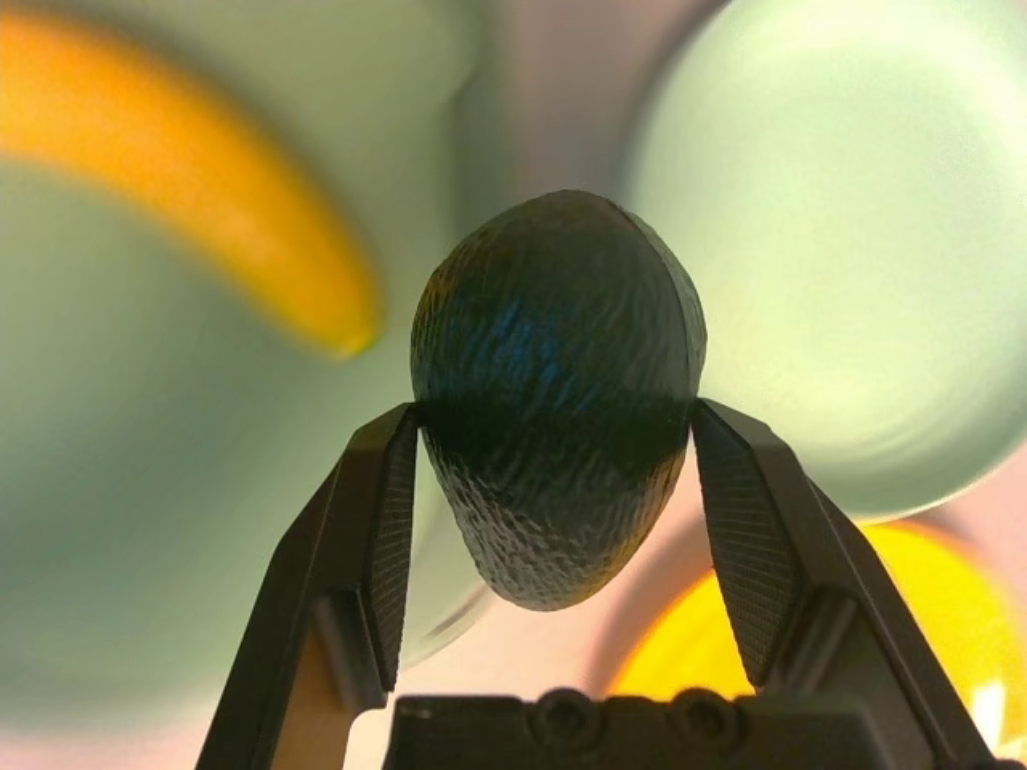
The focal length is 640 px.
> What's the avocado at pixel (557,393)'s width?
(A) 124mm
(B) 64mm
B
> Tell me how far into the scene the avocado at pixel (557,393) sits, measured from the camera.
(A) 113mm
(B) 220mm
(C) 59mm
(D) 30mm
A
